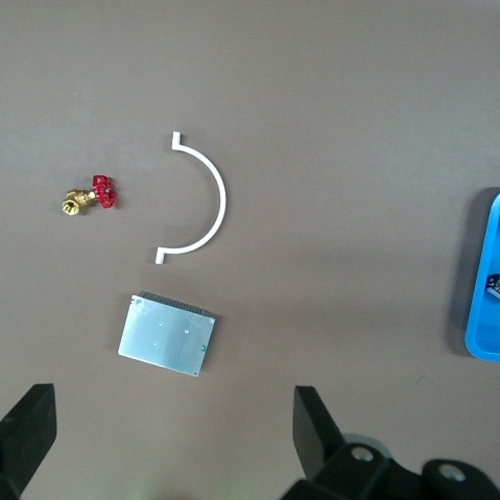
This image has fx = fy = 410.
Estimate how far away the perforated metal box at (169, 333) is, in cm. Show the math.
Real span ≈ 12.9 cm
Endpoints: (126, 321), (208, 345)
Span in pixels = √((208 − 126)² + (345 − 321)²) = 85 px
Depth = focal length × real span ÷ span in pixels = 410 × 12.9 ÷ 85 = 62.2 cm
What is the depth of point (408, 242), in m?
0.617
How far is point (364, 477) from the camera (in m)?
0.095
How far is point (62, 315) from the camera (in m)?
0.664
